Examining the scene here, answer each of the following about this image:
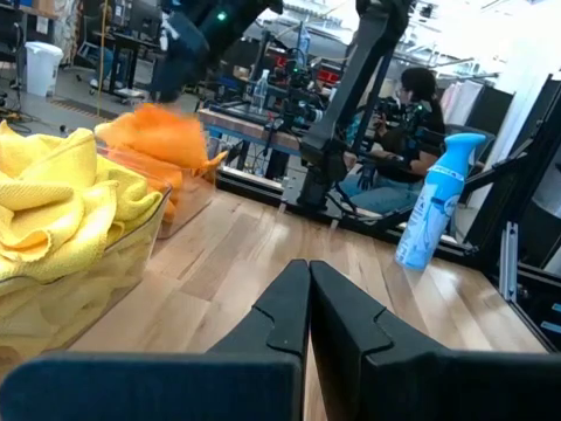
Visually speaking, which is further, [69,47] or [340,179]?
[69,47]

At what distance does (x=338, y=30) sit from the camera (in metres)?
3.44

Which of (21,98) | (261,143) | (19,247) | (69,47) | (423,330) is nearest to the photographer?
(19,247)

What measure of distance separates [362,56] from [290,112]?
1.27m

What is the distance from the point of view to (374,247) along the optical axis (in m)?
0.72

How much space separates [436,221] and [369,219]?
0.17 m

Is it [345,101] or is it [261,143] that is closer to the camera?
[345,101]

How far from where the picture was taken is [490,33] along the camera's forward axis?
397.6 centimetres

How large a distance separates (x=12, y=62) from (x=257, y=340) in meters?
4.77

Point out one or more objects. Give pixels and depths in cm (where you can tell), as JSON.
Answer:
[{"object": "person", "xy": [414, 105]}, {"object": "bottle", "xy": [433, 200], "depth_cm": 62.3}]

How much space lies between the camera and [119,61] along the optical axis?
4359 mm

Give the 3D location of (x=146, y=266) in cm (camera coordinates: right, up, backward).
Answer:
(-15.6, -6.5, -43.8)

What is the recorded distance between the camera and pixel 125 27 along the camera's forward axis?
4228 millimetres

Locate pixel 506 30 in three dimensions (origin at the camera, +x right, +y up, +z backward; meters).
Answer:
(2.349, 1.862, -3.929)

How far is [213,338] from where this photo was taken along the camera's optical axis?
359 mm

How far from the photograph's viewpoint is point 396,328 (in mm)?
68

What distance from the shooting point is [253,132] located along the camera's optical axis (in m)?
1.87

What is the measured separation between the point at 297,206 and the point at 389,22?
0.37 m
